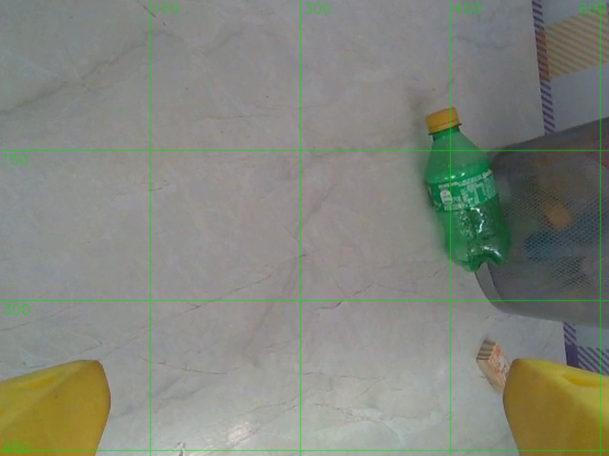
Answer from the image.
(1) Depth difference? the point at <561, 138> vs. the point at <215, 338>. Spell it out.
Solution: sixteen centimetres
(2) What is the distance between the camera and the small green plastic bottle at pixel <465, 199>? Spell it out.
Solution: forty centimetres
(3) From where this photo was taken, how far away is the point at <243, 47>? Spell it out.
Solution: thirty-one centimetres
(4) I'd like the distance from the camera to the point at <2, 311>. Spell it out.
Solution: twenty-two centimetres
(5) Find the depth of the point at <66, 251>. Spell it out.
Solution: twenty-three centimetres
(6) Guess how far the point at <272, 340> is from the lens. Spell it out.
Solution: thirty-two centimetres
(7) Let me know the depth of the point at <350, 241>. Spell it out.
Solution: thirty-seven centimetres
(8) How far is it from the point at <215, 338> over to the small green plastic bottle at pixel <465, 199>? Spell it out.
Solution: twenty-six centimetres
